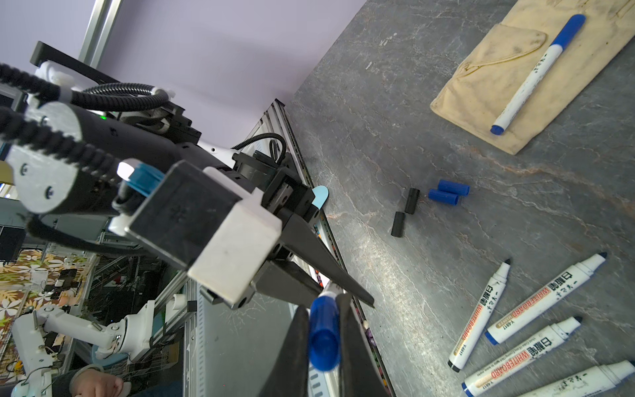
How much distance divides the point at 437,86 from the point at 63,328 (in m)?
1.144

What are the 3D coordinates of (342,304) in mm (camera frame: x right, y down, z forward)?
(8, 42, 89)

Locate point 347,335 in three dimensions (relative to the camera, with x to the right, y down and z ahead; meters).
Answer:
(0.009, 0.044, 0.073)

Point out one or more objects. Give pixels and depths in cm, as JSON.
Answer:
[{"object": "blue pen cap", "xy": [322, 340], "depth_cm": 7.6}]

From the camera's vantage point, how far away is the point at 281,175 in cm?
16.8

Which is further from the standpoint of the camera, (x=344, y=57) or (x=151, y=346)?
(x=151, y=346)

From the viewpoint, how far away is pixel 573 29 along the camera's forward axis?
244 mm

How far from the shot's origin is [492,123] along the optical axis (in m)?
0.282

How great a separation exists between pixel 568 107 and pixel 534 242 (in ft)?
0.474

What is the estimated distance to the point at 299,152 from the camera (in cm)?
56.1

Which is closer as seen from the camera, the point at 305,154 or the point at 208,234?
the point at 208,234

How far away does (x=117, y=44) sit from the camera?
479 mm

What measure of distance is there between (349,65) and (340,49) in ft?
0.220

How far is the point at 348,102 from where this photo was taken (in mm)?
473

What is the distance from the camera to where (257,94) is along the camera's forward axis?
2.153 feet

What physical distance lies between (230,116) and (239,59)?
0.162 meters

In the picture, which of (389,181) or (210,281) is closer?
(210,281)

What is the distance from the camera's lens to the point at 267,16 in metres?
0.528
